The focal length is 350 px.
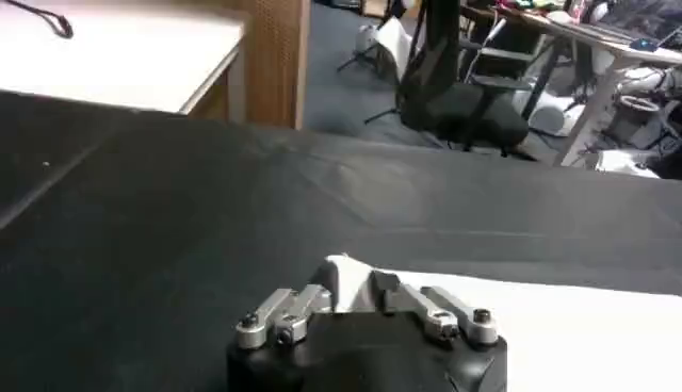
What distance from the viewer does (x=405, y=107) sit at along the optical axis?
1537 mm

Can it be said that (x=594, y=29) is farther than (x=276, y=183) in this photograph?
Yes

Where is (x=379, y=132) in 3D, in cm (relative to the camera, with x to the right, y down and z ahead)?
(27.2, -41.8, 231.4)

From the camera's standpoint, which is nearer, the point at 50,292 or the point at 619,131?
the point at 50,292

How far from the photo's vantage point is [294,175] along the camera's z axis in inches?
12.56

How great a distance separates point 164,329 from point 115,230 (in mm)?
90

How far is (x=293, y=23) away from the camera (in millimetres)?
761

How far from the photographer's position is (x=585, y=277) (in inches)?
10.41

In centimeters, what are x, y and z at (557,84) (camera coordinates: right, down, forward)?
(171.1, -87.1, 272.3)

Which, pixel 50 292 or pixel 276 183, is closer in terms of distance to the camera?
pixel 50 292

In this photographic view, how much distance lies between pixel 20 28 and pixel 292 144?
0.52 meters

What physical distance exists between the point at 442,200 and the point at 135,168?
0.27m

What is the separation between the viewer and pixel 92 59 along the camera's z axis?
1.616 feet

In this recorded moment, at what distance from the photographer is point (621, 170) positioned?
1705 millimetres

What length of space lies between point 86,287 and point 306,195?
16.1 centimetres

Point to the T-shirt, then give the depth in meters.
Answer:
(344, 272), 0.223 meters

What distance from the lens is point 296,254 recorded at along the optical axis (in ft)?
0.80

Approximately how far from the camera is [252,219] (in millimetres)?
265
